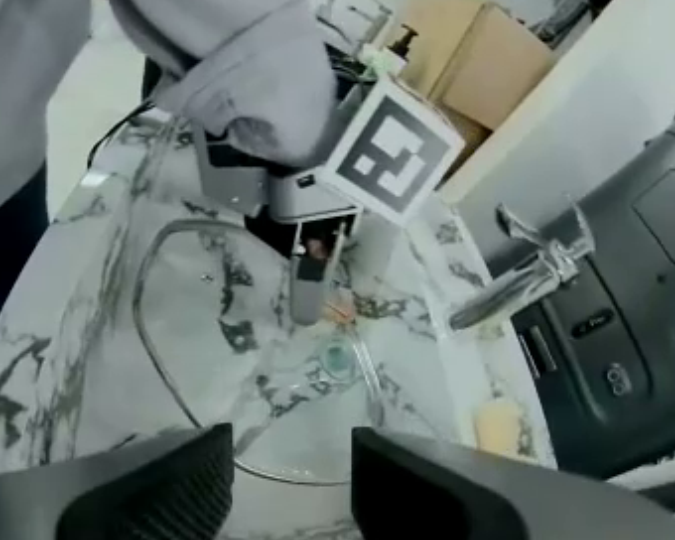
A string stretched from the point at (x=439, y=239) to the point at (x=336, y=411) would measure 12.0 inches.
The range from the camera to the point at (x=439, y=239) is 18.7 inches.
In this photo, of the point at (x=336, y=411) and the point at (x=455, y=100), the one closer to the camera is the point at (x=336, y=411).
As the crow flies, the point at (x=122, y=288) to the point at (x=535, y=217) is 41.9 inches.
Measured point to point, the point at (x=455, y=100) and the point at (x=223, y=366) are 30.7 inches apart.
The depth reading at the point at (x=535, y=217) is 34.6 inches.
